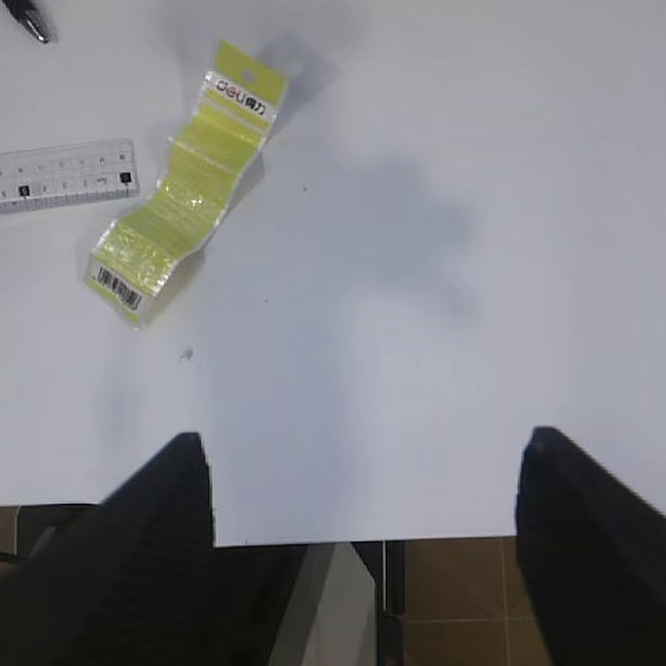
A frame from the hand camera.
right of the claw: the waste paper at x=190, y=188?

no

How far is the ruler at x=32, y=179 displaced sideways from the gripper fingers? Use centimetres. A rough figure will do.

left by 16 centimetres

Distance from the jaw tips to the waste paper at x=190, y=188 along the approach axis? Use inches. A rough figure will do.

~9 inches

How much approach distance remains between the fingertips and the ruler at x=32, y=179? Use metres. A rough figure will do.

~0.25 metres

